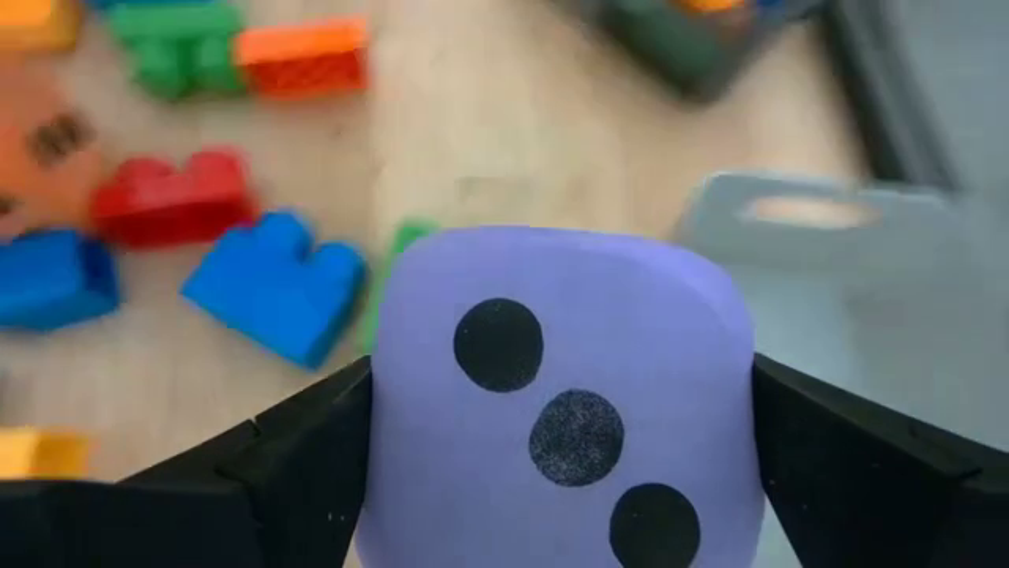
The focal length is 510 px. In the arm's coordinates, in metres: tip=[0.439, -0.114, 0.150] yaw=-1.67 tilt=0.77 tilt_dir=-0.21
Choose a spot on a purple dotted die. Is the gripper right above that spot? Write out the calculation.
Purple dotted die: at (565, 450)
Spot straight below the gripper: (556, 372)
Error right in the picture ~ 0.000 m
Error up in the picture ~ -0.017 m
Picture right, in the arm's axes = (cos(yaw), sin(yaw)) = (cos(-1.67), sin(-1.67)) = (-0.099, -0.995)
Picture up, in the arm's axes = (-sin(yaw), cos(yaw)) = (0.995, -0.099)
Move = error right * picture right + error up * picture up = 0.000 * (-0.099, -0.995) + (-0.017) * (0.995, -0.099) = (-0.017, 0.002) m
New position = tip + move = (0.439, -0.114) + (-0.017, 0.002) = (0.422, -0.112) m
Length of the move = sqrt((-0.017)**2 + 0.002**2) = 0.017 m
Lined up (within 0.02 m)? 0.017 < 0.02, so yes
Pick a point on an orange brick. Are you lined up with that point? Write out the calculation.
Orange brick: at (303, 62)
Spot straight below the gripper: (556, 372)
Error right in the picture ~ -0.107 m
Error up in the picture ~ 0.185 m
Picture right, in the arm's axes = (cos(yaw), sin(yaw)) = (cos(-1.67), sin(-1.67)) = (-0.099, -0.995)
Picture up, in the arm's axes = (-sin(yaw), cos(yaw)) = (0.995, -0.099)
Move = error right * picture right + error up * picture up = -0.107 * (-0.099, -0.995) + 0.185 * (0.995, -0.099) = (0.195, 0.088) m
New position = tip + move = (0.439, -0.114) + (0.195, 0.088) = (0.634, -0.026) m
Length of the move = sqrt(0.195**2 + 0.088**2) = 0.214 m
Lined up (within 0.02 m)? 0.214 >= 0.02, so no
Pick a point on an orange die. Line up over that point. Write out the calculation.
Orange die: at (51, 164)
Spot straight below the gripper: (556, 372)
Error right in the picture ~ -0.191 m
Error up in the picture ~ 0.103 m
Picture right, in the arm's axes = (cos(yaw), sin(yaw)) = (cos(-1.67), sin(-1.67)) = (-0.099, -0.995)
Picture up, in the arm's axes = (-sin(yaw), cos(yaw)) = (0.995, -0.099)
Move = error right * picture right + error up * picture up = -0.191 * (-0.099, -0.995) + 0.103 * (0.995, -0.099) = (0.121, 0.180) m
New position = tip + move = (0.439, -0.114) + (0.121, 0.180) = (0.560, 0.066) m
Length of the move = sqrt(0.121**2 + 0.180**2) = 0.217 m
Lined up already (within 0.02 m)? 0.217 >= 0.02, so no
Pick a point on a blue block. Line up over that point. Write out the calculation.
Blue block: at (278, 291)
Spot straight below the gripper: (556, 372)
Error right in the picture ~ -0.097 m
Error up in the picture ~ 0.058 m
Picture right, in the arm's axes = (cos(yaw), sin(yaw)) = (cos(-1.67), sin(-1.67)) = (-0.099, -0.995)
Picture up, in the arm's axes = (-sin(yaw), cos(yaw)) = (0.995, -0.099)
Move = error right * picture right + error up * picture up = -0.097 * (-0.099, -0.995) + 0.058 * (0.995, -0.099) = (0.067, 0.091) m
New position = tip + move = (0.439, -0.114) + (0.067, 0.091) = (0.506, -0.023) m
Length of the move = sqrt(0.067**2 + 0.091**2) = 0.113 m
Lined up already (within 0.02 m)? 0.113 >= 0.02, so no
